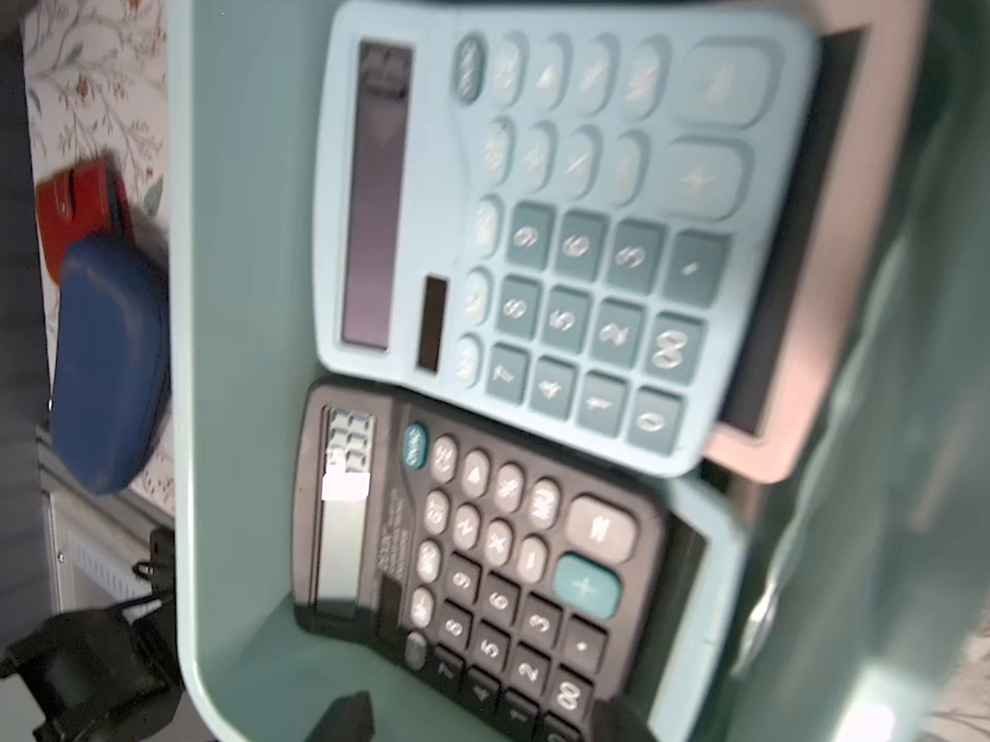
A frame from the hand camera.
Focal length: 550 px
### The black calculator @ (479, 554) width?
roughly 15 centimetres

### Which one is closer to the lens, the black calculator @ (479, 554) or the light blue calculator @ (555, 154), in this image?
The light blue calculator is nearer.

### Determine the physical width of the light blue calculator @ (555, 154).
About 15 centimetres, judging by the image.

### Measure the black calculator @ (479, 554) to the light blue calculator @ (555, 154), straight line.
Looks like 14 centimetres.

